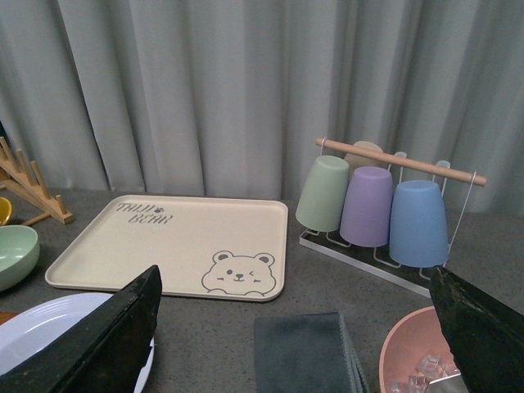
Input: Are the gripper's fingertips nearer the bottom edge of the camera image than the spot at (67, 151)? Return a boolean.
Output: True
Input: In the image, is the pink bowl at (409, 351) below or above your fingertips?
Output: Below
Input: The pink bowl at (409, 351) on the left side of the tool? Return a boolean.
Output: False
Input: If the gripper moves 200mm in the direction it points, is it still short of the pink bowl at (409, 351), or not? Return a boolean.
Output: False
